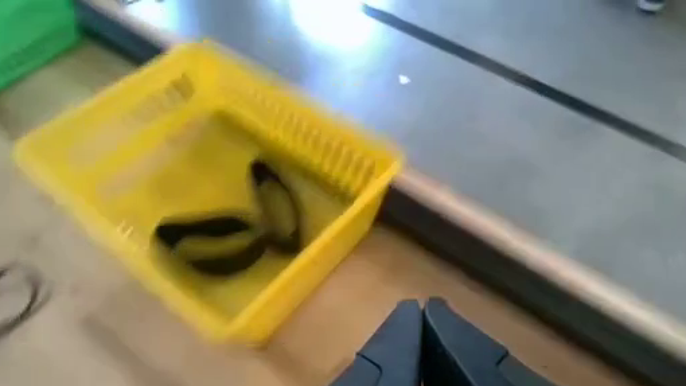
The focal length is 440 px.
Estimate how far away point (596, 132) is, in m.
1.044
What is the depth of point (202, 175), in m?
0.264
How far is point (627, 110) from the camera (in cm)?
107.9
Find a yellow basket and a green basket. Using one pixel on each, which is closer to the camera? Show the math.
Yellow basket: at (140, 159), depth: about 25.1 cm
Green basket: at (6, 34), depth: about 29.1 cm
Depths: 25.1 < 29.1
Answer: yellow basket
